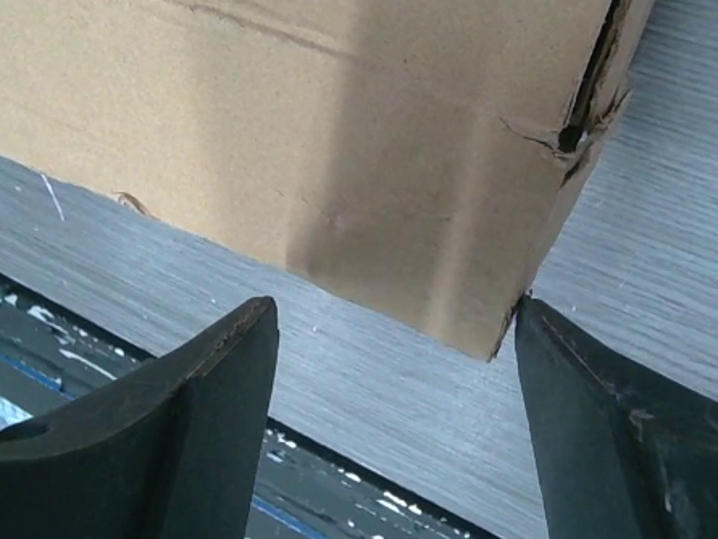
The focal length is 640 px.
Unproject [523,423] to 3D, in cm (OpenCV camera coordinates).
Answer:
(6.7, 6.2, 25.7)

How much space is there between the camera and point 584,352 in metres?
0.104

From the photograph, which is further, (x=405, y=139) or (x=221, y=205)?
(x=221, y=205)

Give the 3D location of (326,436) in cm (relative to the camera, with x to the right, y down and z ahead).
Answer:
(-1.5, 8.2, 31.9)

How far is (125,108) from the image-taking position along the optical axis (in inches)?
5.83

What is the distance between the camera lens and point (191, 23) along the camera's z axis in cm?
13.0

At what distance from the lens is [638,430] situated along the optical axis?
72 millimetres

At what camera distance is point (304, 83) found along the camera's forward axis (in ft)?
0.410

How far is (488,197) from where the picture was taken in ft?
0.389

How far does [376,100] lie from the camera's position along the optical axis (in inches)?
4.71

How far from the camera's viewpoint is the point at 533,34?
0.102m

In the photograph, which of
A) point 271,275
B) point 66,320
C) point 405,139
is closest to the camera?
point 405,139

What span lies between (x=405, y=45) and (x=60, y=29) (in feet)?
0.280

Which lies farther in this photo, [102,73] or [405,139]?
[102,73]

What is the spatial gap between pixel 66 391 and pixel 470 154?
0.370 meters

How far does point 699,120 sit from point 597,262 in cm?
5.6

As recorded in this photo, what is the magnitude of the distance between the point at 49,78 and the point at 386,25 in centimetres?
9.0

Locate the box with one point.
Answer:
(263, 29)
